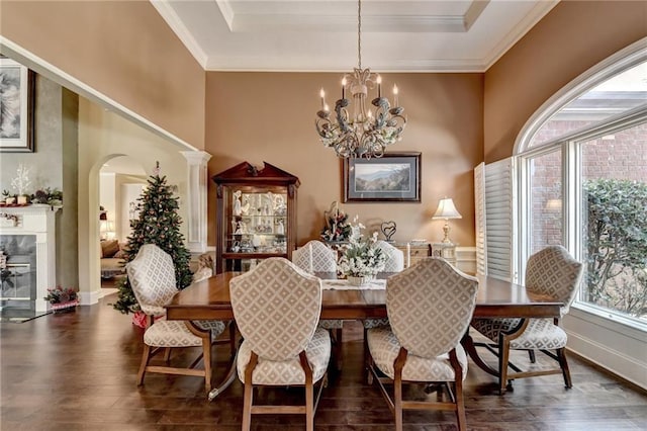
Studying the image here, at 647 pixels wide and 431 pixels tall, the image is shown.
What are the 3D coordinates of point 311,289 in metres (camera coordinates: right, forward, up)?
(-0.07, 1.76, -0.43)

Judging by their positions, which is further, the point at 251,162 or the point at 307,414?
the point at 251,162

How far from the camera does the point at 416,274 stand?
177 cm

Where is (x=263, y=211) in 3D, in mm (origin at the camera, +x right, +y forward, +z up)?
(-872, 4422, 51)

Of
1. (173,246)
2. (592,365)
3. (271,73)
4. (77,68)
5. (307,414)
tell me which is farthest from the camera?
(271,73)

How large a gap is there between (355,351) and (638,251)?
2653 millimetres

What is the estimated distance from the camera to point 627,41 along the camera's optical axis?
2.44 m

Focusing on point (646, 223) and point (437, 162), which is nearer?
point (646, 223)

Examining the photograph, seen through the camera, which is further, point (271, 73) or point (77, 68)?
point (271, 73)

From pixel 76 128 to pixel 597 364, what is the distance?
23.7ft

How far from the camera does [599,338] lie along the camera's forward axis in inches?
110

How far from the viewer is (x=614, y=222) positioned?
111 inches

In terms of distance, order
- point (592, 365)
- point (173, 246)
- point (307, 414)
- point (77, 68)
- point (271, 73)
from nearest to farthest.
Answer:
point (307, 414), point (77, 68), point (592, 365), point (173, 246), point (271, 73)

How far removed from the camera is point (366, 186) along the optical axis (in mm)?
4555

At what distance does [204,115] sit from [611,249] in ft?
16.8

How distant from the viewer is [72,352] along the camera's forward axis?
3.06 meters

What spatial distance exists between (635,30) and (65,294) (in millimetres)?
7060

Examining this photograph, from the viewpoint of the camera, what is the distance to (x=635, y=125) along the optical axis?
2543 millimetres

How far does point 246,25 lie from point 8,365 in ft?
14.3

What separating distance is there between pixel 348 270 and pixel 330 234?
67.7 inches

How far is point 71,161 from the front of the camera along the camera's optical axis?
476 centimetres

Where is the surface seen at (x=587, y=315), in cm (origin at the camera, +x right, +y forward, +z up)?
(253, 293, -95)

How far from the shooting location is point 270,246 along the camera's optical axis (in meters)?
4.38
